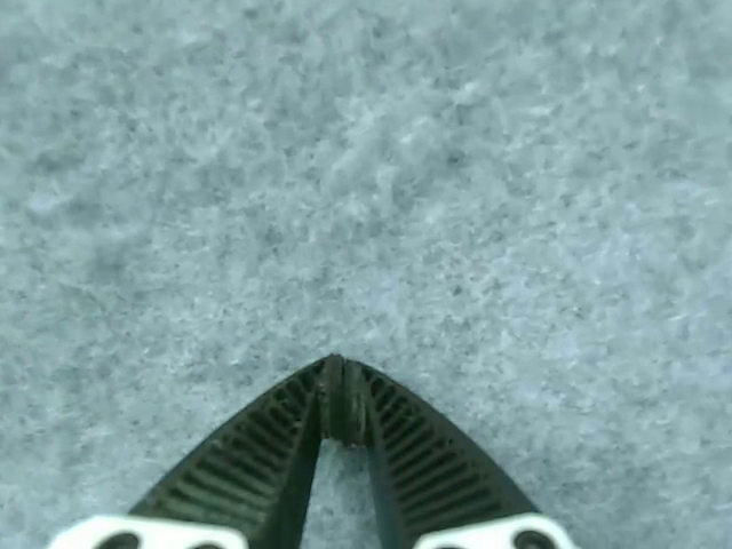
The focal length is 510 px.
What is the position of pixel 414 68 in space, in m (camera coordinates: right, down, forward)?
(0.007, -0.039, 0.097)

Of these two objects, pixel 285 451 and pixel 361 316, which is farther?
pixel 361 316

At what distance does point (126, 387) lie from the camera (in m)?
0.117

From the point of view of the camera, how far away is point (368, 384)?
0.105 metres

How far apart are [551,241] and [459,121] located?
3.1 centimetres

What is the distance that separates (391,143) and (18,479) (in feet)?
0.389

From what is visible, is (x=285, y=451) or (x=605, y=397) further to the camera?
(x=605, y=397)

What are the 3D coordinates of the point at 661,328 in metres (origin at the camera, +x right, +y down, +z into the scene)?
(0.059, 0.011, 0.108)

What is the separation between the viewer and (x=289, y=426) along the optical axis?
0.096m

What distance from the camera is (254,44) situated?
98 mm

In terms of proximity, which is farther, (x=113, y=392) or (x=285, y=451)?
(x=113, y=392)

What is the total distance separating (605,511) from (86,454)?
0.121 m

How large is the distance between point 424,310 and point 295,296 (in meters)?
0.028

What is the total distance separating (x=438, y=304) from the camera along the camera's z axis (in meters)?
0.109

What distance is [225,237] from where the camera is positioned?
0.108 meters

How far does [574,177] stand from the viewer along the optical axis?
0.101m

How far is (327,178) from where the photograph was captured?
104 millimetres

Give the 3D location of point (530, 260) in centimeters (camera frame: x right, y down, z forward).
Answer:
(3.1, -0.3, 10.6)

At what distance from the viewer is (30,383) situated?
11.8 centimetres

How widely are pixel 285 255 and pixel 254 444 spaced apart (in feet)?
0.125

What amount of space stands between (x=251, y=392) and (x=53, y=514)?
0.060m
